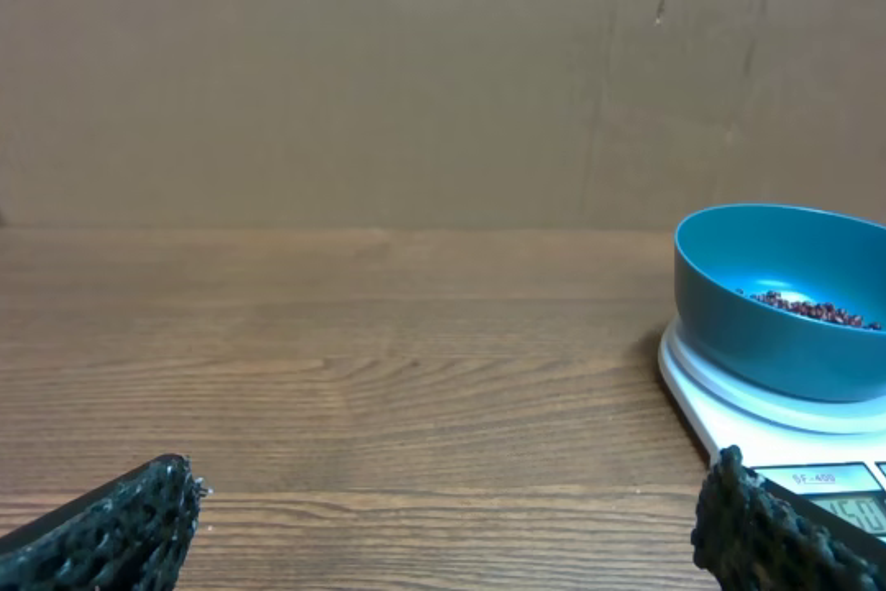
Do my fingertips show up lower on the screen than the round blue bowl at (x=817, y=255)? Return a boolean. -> True.
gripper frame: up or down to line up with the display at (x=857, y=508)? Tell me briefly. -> Move the gripper down.
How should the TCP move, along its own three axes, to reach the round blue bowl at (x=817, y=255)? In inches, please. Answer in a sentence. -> It's 10.5 in right, 2.8 in down and 11.6 in forward in the gripper's frame.
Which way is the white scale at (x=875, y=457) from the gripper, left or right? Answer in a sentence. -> Compared with the jaws, the white scale at (x=875, y=457) is off to the right.
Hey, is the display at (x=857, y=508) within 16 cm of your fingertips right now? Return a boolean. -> False
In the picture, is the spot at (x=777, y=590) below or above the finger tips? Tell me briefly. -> In the picture, the spot at (x=777, y=590) is below the finger tips.
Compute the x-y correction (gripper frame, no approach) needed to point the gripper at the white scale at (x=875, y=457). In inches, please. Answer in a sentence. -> It's 9.2 in right and 5.4 in down in the gripper's frame.
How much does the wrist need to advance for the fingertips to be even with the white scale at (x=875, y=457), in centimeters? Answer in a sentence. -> Projected onto the approach axis, the distance from the fingertips to the white scale at (x=875, y=457) comes to 15.4 cm.
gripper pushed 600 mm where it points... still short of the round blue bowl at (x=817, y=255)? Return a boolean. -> False
